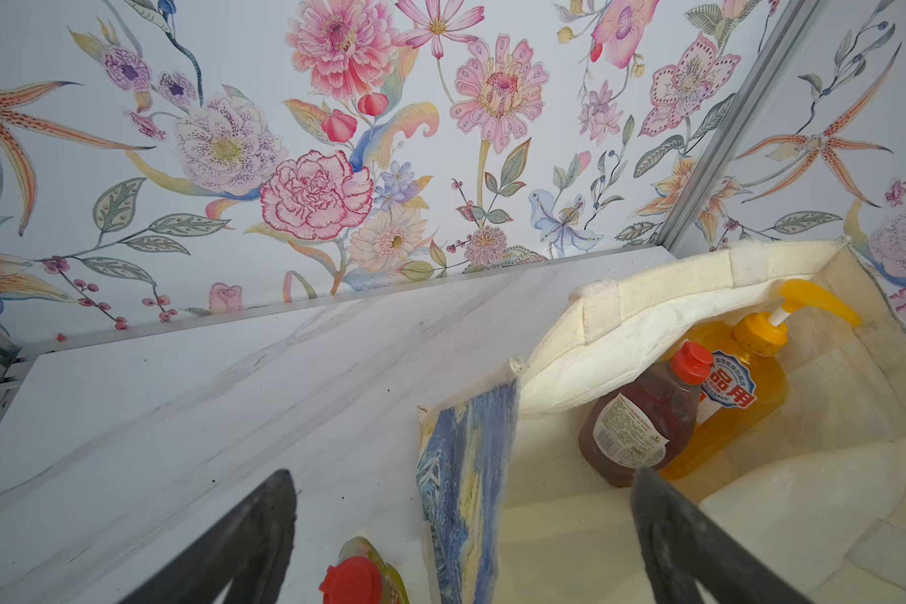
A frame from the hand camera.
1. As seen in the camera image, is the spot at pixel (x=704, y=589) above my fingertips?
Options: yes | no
no
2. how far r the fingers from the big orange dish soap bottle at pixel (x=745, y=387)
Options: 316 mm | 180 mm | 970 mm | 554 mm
316 mm
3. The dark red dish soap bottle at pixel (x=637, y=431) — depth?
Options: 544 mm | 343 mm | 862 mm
343 mm
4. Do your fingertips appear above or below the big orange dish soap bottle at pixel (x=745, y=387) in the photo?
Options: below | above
below
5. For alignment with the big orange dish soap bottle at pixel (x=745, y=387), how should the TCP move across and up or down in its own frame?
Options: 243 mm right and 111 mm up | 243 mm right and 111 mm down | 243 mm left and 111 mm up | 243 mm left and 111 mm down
243 mm right and 111 mm down
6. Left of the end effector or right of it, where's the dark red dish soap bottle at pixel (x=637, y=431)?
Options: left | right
right
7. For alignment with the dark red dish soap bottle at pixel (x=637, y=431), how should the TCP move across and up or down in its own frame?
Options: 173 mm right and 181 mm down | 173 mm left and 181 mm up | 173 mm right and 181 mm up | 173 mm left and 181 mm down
173 mm right and 181 mm down
